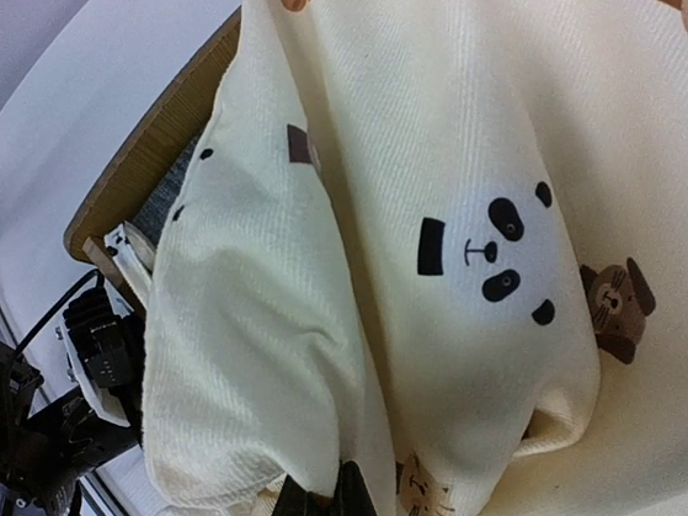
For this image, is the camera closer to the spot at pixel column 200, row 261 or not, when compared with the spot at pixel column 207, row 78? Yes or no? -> Yes
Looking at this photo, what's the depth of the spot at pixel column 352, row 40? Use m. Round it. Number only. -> 0.14
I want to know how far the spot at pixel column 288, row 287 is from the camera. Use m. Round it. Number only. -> 0.11
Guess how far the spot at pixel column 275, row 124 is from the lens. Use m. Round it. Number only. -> 0.12
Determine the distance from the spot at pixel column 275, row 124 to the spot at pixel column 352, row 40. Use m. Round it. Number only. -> 0.05
